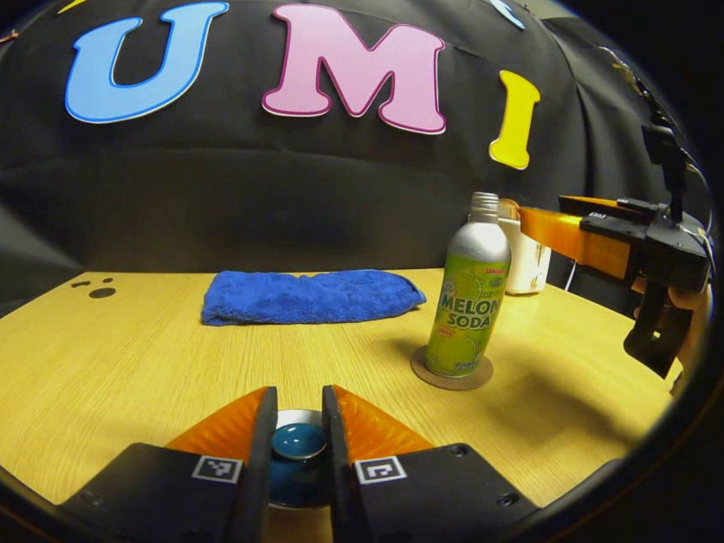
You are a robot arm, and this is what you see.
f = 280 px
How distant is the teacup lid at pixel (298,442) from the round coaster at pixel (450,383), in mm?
204 mm

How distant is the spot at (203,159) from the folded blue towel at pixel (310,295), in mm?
322 mm

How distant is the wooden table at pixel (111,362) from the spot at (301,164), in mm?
451 mm

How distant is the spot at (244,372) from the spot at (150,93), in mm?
516 mm

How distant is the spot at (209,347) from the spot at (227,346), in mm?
22 mm

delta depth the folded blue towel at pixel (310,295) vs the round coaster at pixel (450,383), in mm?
147 mm

